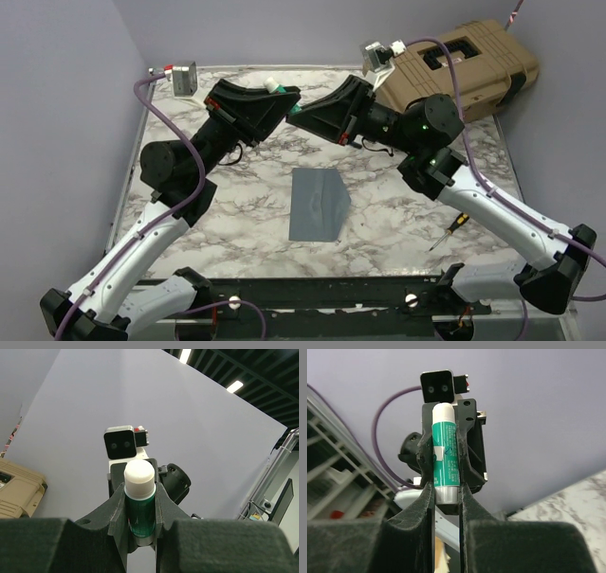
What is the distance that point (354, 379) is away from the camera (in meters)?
0.60

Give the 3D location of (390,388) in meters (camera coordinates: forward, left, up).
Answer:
(0.606, 0.224, 0.247)

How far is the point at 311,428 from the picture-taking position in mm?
2055

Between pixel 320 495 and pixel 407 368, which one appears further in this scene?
pixel 320 495

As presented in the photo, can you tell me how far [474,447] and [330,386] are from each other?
0.66 metres

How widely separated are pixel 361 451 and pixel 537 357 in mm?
693

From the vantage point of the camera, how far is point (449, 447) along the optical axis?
0.13 m

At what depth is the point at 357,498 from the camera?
259.5 cm

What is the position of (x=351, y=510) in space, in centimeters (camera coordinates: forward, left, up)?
(232.9, 136.0, -61.6)

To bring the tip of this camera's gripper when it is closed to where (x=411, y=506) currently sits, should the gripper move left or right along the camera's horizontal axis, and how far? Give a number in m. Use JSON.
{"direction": "left", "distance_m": 0.018}

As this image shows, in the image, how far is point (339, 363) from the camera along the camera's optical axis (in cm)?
58.2

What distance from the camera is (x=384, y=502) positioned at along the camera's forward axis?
8.897ft

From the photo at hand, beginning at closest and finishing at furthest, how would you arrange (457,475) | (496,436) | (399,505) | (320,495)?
(457,475), (399,505), (496,436), (320,495)

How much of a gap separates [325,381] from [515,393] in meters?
0.64

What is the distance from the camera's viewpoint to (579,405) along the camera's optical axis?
603 mm

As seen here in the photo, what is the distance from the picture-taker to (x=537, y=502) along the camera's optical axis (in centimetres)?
74.3

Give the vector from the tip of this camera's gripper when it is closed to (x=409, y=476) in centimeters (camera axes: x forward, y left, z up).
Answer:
(60.8, 19.4, -4.0)

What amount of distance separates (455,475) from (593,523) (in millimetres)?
604

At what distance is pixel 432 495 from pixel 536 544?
0.09 meters

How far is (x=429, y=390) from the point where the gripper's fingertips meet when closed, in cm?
14.7

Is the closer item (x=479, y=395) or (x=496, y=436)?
(x=479, y=395)

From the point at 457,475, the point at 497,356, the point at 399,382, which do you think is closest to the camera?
the point at 457,475

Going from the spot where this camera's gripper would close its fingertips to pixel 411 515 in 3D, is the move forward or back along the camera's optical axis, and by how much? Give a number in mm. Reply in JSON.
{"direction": "back", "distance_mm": 68}

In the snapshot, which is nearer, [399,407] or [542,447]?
[399,407]

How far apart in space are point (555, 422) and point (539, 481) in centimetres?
24.4

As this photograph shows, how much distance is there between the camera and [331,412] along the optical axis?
2.121 feet

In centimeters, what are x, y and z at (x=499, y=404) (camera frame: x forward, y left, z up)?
(61.5, -13.9, 19.6)
